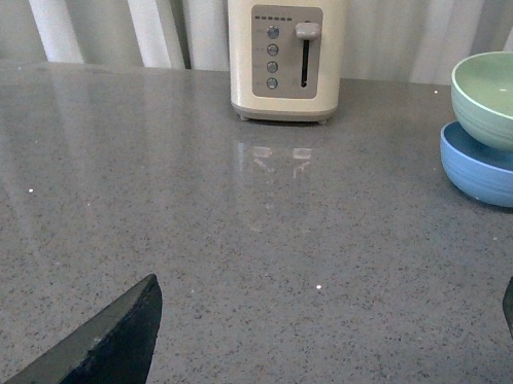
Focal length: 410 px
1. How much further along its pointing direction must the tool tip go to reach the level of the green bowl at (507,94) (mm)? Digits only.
372
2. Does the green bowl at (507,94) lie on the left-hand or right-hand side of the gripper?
right
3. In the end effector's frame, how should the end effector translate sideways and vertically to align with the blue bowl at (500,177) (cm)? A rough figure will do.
18 right, 10 down
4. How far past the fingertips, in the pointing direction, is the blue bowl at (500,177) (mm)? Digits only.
256
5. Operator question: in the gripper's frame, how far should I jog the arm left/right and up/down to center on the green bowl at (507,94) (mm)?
231 right, 51 down
